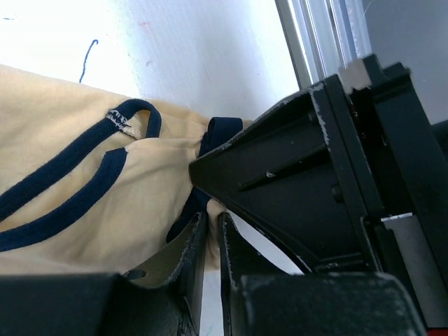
Is the gap between the fingertips and the underwear at column 85, row 203 smaller than 15 centimeters?
Yes.

